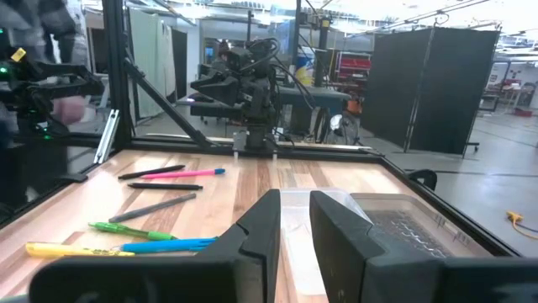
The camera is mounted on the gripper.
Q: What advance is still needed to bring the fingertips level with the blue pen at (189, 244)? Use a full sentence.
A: Projected onto the approach axis, the distance from the fingertips to the blue pen at (189, 244) comes to 207 mm.
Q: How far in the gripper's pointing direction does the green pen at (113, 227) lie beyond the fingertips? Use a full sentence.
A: Along where the gripper points, the separation between its tips and the green pen at (113, 227) is 236 mm.
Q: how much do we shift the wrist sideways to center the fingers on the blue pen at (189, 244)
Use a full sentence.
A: The left/right gap between the gripper fingers and the blue pen at (189, 244) measures 119 mm left.
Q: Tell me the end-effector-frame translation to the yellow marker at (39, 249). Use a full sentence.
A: The hand-frame displacement from the fingertips to the yellow marker at (39, 249) is 298 mm left, 177 mm down and 179 mm forward.
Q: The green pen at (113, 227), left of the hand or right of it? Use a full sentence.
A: Measured against the claw, the green pen at (113, 227) lies left.
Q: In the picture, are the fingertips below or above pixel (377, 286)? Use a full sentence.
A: In the picture, the fingertips are above pixel (377, 286).
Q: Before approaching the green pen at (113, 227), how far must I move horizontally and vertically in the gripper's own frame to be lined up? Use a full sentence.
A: To line the gripper up with the green pen at (113, 227) in its own frame, it should move 238 mm left and 185 mm down.
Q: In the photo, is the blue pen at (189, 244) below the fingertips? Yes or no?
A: Yes.
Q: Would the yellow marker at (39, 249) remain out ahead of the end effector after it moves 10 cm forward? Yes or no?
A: yes
